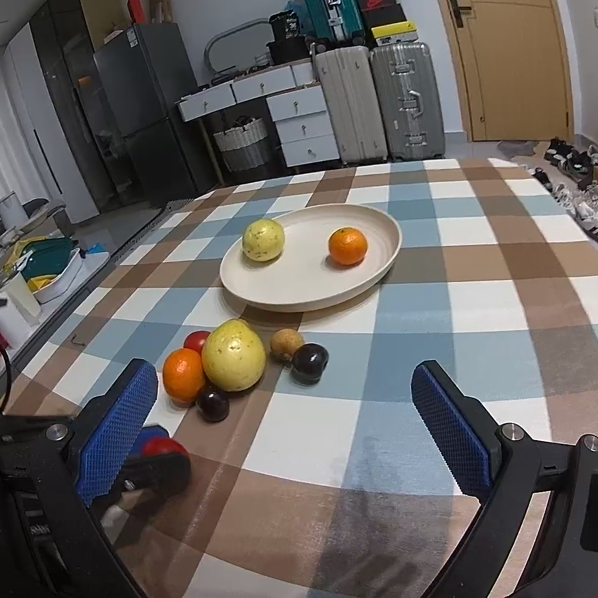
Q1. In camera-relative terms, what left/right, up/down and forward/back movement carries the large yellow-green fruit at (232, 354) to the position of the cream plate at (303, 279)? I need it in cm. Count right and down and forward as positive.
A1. (5.5, -5.0, 12.0)

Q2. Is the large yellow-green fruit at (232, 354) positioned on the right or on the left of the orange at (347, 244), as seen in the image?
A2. left

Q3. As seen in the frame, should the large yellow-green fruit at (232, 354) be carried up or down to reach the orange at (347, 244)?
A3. up

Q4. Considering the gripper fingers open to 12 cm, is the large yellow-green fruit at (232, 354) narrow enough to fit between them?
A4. Yes.

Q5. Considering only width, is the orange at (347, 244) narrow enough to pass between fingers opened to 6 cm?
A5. Yes.

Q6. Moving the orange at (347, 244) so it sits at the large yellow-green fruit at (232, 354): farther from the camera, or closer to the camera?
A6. closer

